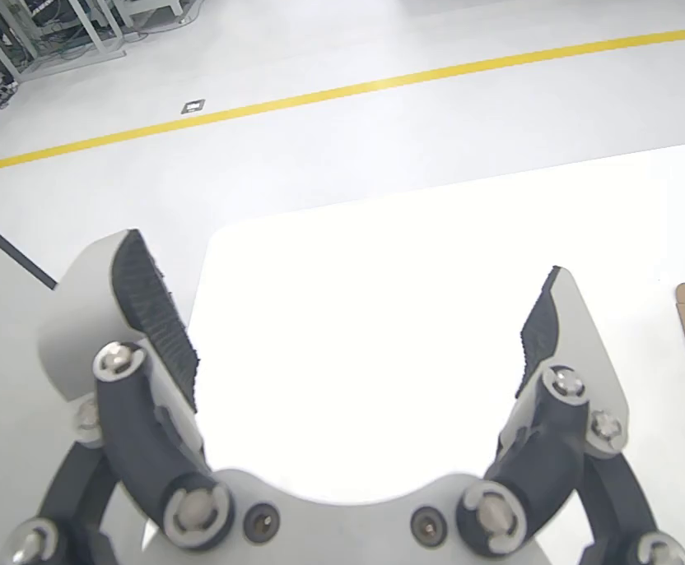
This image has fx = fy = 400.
- Between the spot at (382, 97) and the spot at (370, 3), which is at greater depth? Answer in a sentence.
- Measured from the camera, the farther of the spot at (382, 97) and the spot at (370, 3) is the spot at (370, 3).
- For the log: distance between the spot at (370, 3) and the spot at (74, 168)? Answer in a sentence.
- The distance of the spot at (370, 3) from the spot at (74, 168) is about 6.9 feet.
- Measure how far the spot at (190, 40) and the spot at (561, 489) are from each other. Answer in a sentence.
- distance from the spot at (190, 40) to the spot at (561, 489) is roughly 11.0 feet
